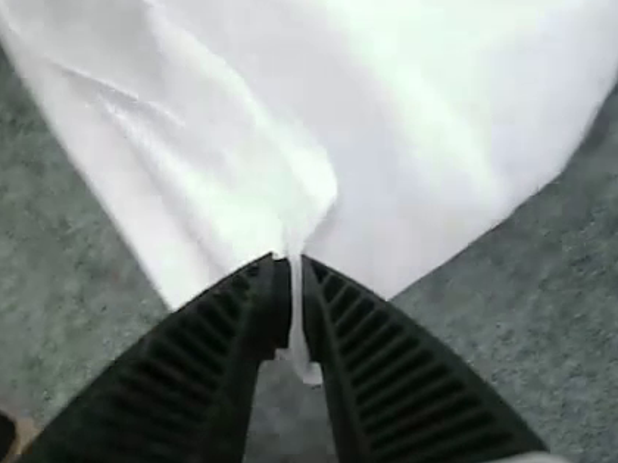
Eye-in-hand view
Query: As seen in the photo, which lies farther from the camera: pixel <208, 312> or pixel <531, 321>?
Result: Pixel <531, 321>
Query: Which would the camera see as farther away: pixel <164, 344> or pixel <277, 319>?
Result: Pixel <277, 319>
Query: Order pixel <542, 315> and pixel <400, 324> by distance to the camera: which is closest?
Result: Pixel <400, 324>
